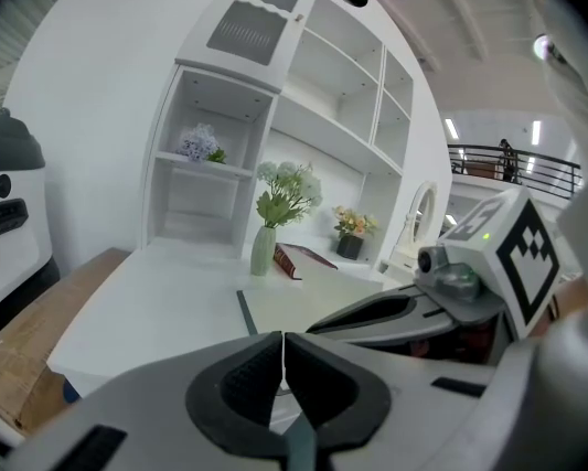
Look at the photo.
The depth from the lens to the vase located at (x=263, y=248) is 15.5 inches.
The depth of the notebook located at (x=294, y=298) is 13.9 inches.
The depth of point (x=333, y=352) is 2.7 inches.
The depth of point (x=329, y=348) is 3.0 inches.
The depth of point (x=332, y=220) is 37.1 inches.
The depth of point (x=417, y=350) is 2.9 inches.
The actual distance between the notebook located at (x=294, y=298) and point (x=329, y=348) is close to 11.4 inches.
